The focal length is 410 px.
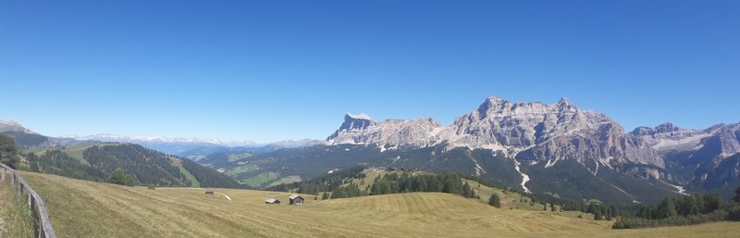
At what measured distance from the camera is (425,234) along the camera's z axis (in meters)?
52.1

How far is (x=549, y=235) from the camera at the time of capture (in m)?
62.5

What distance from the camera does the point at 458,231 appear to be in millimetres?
65250

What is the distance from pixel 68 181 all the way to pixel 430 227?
5117cm

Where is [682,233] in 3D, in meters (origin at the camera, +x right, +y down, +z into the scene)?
(40.02, 14.70, 52.50)

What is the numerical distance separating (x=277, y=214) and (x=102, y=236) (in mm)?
33615

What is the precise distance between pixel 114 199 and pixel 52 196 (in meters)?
5.04

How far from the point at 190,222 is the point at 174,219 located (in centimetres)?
118

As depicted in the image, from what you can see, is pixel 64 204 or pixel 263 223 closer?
pixel 64 204

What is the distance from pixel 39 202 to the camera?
16.5m

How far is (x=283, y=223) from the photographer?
42062 mm

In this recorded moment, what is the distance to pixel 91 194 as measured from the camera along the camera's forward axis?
115 feet

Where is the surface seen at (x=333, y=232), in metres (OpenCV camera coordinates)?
(-3.66, 11.39, 41.00)

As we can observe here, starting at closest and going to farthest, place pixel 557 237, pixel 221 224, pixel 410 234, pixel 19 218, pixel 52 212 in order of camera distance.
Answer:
pixel 19 218
pixel 52 212
pixel 221 224
pixel 410 234
pixel 557 237

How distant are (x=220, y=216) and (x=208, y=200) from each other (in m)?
27.8

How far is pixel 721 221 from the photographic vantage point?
230ft

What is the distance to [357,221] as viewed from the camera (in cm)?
6675

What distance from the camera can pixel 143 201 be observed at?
3828cm

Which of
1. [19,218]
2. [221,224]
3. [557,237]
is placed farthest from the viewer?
[557,237]

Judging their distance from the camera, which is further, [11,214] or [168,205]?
[168,205]

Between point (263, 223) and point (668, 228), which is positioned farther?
point (668, 228)

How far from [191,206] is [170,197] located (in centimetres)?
1358

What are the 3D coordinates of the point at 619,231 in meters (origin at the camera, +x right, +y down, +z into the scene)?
(41.70, 18.72, 68.50)
